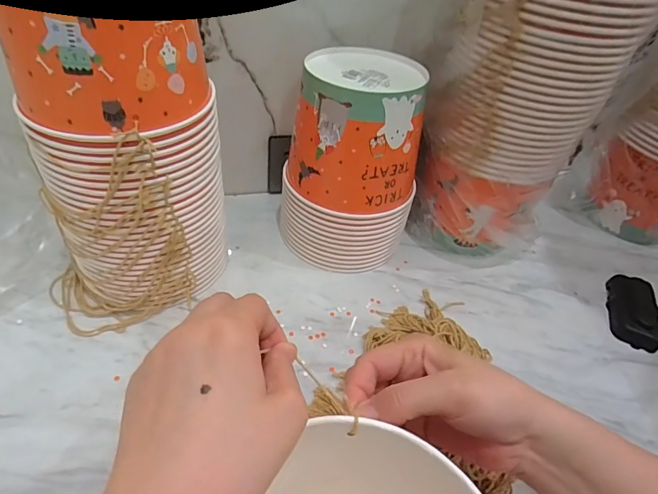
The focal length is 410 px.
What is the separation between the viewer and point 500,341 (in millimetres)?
463

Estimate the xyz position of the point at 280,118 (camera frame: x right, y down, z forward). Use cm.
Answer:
(-6.6, -17.3, 54.8)

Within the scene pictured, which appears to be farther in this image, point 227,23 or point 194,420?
point 227,23

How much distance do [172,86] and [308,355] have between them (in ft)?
0.915

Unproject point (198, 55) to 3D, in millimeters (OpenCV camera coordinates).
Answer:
(-108, -157, 333)

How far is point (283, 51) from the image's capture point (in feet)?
1.634

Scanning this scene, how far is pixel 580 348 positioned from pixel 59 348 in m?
0.557

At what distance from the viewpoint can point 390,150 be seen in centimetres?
42.0

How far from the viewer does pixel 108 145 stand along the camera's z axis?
1.001 ft

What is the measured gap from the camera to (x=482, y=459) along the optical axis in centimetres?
25.8

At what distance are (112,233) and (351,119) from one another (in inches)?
9.65

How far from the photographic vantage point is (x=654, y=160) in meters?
0.558

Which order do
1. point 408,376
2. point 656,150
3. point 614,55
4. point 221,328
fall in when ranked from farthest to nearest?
point 656,150 > point 614,55 > point 408,376 > point 221,328

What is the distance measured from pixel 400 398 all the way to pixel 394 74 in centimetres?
34.1

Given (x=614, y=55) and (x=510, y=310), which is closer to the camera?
(x=614, y=55)

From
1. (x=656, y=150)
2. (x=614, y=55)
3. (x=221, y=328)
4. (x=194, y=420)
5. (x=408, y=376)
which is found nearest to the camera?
(x=194, y=420)

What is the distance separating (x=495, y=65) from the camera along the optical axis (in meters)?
0.405

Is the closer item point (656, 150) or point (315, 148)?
point (315, 148)

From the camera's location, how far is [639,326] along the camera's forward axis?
18.85 inches

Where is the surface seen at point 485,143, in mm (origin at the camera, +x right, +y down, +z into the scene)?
(168, -111, 442)

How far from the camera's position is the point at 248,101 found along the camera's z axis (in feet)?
1.706

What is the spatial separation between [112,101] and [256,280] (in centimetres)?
25.0

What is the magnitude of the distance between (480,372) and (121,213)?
30.7 cm
